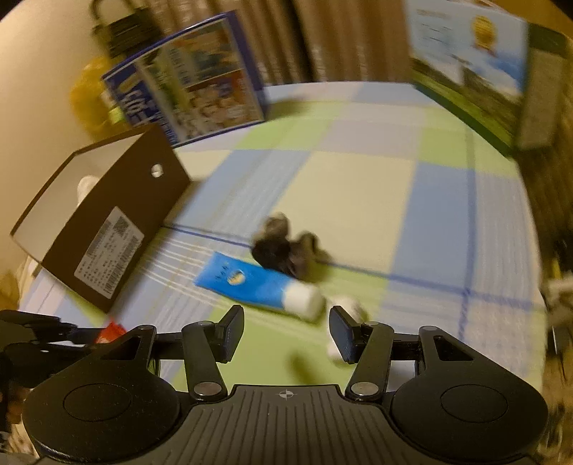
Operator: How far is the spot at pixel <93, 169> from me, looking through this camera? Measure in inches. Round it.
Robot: 19
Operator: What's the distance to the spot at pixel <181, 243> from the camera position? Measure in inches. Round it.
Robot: 13
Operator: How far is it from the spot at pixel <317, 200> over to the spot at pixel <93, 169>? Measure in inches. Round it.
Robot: 20
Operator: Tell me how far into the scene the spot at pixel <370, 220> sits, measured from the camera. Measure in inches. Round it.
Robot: 11
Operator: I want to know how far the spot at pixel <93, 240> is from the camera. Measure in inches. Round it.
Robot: 10
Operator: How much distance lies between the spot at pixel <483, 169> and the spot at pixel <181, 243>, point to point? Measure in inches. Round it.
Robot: 16
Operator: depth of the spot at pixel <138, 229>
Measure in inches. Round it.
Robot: 13
